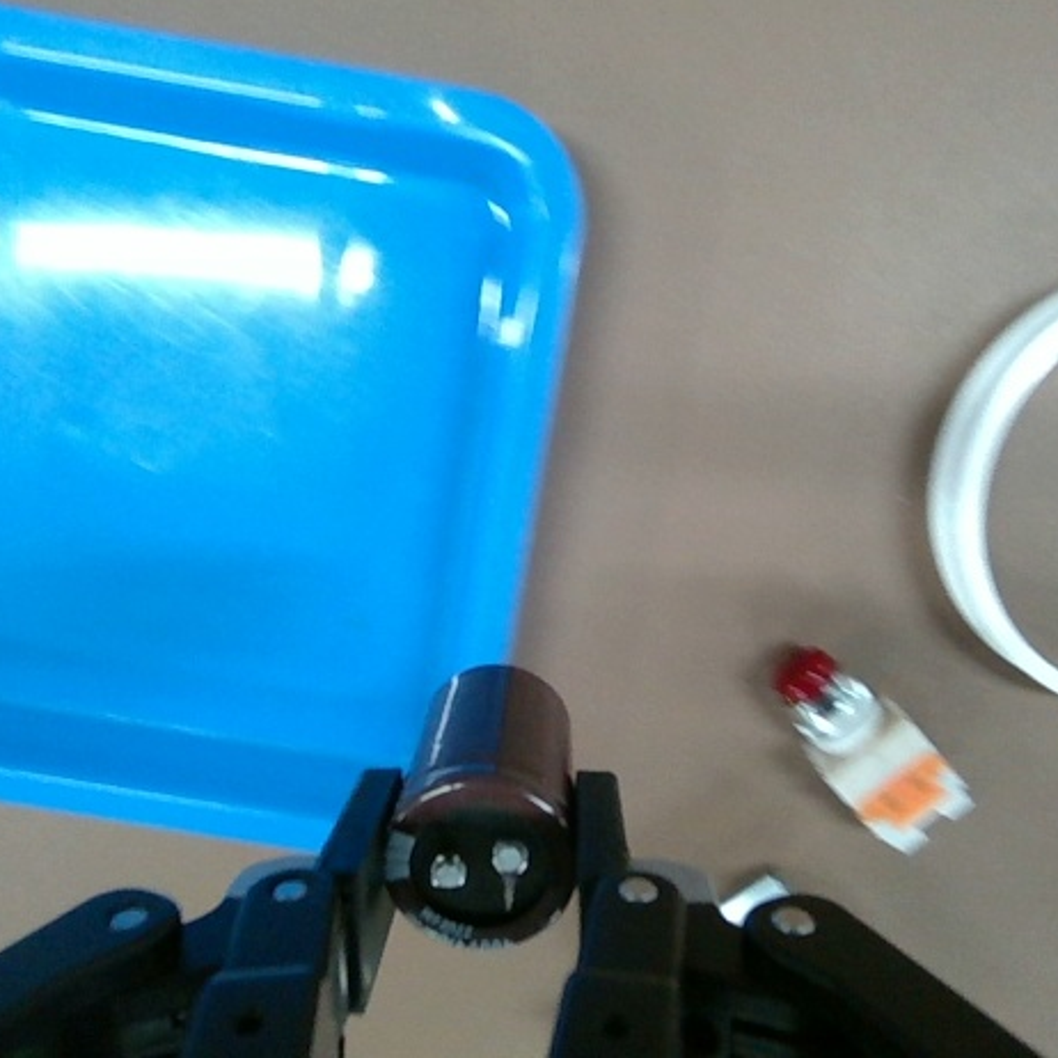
Q1. Is the breadth of the capacitor at (479, 811) smaller than 16 millimeters?
A1. No

Q2. Need the capacitor at (479, 811)'s length. [mm] A rough figure will do. Reply in plain English.
A2. Roughly 50 millimeters.

